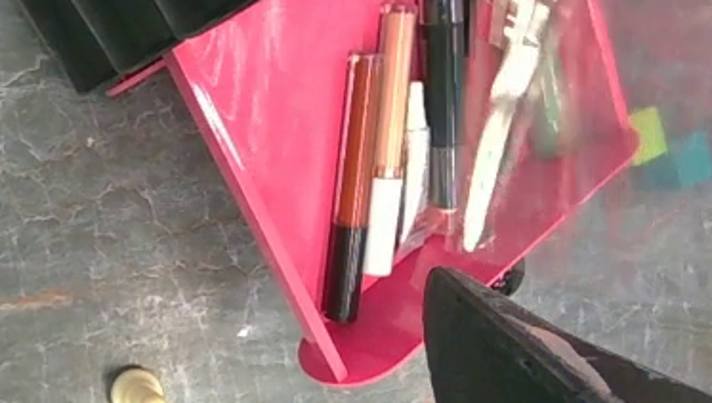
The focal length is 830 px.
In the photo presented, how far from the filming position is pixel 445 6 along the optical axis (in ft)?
1.062

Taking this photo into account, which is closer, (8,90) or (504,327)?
(504,327)

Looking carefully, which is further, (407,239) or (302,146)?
(407,239)

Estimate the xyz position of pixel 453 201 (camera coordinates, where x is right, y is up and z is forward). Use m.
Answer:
(0.037, 0.000, 0.350)

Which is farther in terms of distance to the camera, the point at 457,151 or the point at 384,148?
the point at 457,151

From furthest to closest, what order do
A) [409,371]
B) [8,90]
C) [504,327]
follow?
[409,371], [8,90], [504,327]

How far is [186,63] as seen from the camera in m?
0.242

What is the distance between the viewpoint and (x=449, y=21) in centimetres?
32.5

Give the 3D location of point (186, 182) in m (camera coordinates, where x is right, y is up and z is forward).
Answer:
(-0.073, 0.008, 0.347)

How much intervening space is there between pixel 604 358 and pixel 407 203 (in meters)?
0.233

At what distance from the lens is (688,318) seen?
19.62 inches

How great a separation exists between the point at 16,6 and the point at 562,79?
229 millimetres

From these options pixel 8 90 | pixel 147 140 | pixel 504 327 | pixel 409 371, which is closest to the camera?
pixel 504 327

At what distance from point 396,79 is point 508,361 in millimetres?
217

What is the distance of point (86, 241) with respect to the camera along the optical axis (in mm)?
325

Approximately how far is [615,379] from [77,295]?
265mm

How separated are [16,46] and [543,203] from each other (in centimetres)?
22.2

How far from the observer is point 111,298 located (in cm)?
33.1

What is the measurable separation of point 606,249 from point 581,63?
137 millimetres

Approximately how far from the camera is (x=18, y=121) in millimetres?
311

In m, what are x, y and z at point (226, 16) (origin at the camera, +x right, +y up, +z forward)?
(-0.029, 0.042, 0.183)

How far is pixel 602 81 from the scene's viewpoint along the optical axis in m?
0.366

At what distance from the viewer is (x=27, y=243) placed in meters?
0.313
